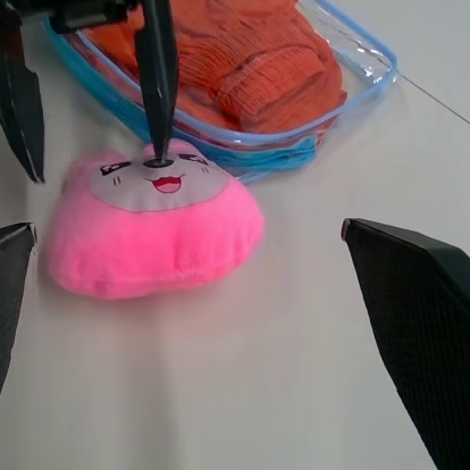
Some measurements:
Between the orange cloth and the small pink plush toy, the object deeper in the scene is the orange cloth.
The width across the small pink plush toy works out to 0.055 m.
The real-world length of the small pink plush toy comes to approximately 0.090 m.
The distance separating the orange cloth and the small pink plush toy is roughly 0.187 m.
